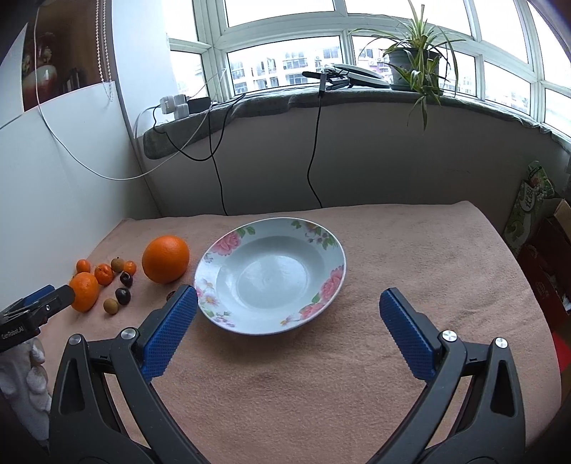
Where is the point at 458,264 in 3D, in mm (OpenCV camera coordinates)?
(230, 52, 225)

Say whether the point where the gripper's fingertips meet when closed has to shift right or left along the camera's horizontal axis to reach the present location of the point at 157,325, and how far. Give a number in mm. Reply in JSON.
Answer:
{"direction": "left", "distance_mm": 52}

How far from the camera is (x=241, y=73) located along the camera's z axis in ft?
3.398

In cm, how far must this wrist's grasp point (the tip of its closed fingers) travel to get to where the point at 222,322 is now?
10.8

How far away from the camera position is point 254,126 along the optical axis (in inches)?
17.37

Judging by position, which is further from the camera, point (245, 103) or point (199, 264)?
point (245, 103)

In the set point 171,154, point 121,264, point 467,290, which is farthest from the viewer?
point 171,154

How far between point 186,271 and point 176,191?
35.7 centimetres

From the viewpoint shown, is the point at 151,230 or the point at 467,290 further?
the point at 151,230

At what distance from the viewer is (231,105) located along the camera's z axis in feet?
1.404

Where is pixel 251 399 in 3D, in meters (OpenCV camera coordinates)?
(-0.032, 0.154, 0.148)

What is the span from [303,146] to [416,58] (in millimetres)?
314

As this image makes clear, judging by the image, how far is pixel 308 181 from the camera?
0.496 metres

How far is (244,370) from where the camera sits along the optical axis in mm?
173

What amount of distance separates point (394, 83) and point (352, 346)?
58.3 centimetres

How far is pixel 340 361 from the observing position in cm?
16.9

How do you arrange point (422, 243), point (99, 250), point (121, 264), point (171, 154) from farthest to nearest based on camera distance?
point (171, 154)
point (99, 250)
point (121, 264)
point (422, 243)

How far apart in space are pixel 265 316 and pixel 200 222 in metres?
0.258

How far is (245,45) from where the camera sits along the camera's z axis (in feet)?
2.922

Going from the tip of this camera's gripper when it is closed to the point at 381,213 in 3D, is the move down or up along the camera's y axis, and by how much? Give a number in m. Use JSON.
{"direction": "up", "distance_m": 0.057}

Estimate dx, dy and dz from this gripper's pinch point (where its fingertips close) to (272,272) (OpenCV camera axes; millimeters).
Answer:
(-19, 23, 146)

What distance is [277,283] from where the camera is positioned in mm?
260

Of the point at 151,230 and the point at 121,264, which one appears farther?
the point at 151,230

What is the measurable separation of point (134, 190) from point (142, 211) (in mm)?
73

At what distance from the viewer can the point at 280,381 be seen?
161mm

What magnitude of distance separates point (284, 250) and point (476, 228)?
32.3 centimetres

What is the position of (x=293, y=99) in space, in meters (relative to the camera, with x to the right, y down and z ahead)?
(0.014, -0.260, 0.400)
